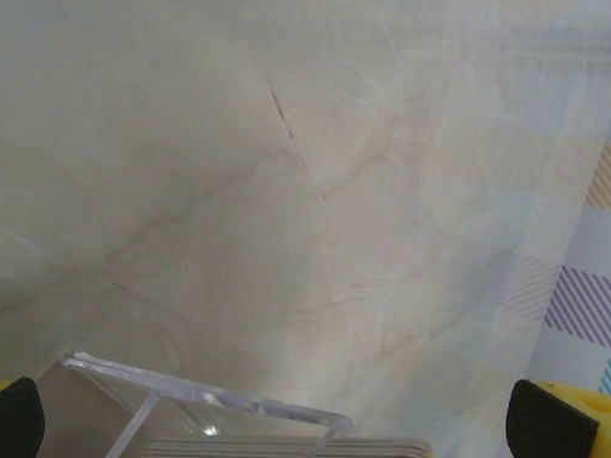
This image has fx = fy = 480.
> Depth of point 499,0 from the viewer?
About 24.6 cm.
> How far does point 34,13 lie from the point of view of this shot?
About 8.4 cm.
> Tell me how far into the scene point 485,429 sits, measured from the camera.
About 52.5 cm.
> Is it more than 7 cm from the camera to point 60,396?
Yes.
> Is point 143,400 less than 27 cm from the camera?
Yes.
